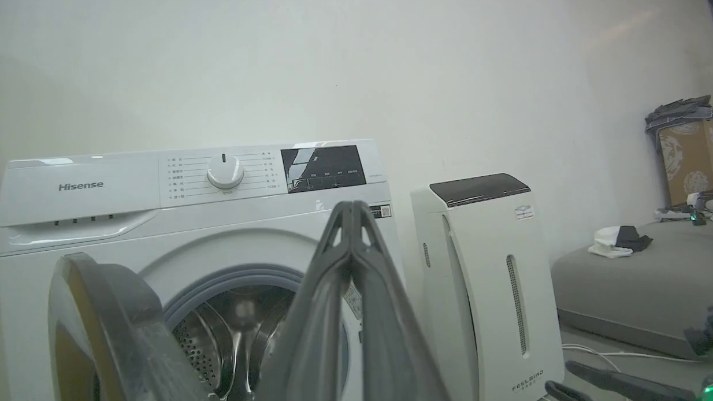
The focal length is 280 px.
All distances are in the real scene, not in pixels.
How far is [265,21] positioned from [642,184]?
7.910 ft

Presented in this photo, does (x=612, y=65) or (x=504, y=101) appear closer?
(x=504, y=101)

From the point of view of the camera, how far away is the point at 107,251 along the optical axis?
392 mm

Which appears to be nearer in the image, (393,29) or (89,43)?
(89,43)

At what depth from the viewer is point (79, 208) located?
0.394 meters

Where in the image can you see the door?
(106, 321)

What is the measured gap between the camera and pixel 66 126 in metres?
0.764

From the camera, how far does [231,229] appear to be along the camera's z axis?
45.7 centimetres

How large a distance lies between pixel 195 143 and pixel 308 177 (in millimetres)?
576

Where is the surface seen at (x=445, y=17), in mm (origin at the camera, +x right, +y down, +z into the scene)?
(416, -860, 1276)

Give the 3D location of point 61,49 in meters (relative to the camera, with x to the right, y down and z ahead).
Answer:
(-0.883, -0.450, 0.774)

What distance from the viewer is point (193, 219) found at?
0.442 m

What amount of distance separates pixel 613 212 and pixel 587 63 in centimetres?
92.0

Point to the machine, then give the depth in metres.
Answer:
(163,222), 0.426 metres

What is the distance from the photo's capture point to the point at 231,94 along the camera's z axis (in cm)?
92.9

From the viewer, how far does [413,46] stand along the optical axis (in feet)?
3.931

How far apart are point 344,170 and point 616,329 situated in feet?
4.459

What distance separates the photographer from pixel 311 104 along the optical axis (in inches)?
40.30

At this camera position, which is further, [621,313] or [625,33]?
[625,33]
